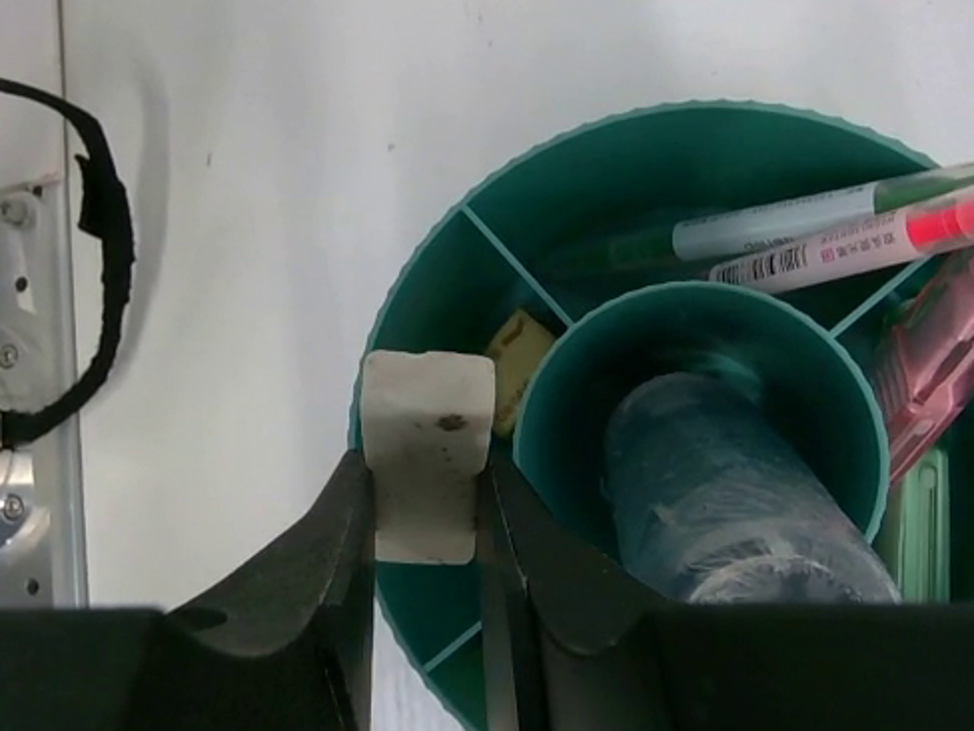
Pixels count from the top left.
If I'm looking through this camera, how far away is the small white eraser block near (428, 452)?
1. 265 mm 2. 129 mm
2.
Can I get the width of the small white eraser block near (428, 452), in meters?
0.020 m.
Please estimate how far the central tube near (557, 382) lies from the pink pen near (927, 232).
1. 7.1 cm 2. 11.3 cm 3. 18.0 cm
1.
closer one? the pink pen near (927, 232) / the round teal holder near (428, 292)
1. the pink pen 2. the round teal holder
1.
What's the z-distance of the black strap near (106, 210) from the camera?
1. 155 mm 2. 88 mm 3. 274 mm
3.
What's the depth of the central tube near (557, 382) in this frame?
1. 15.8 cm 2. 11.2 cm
1.
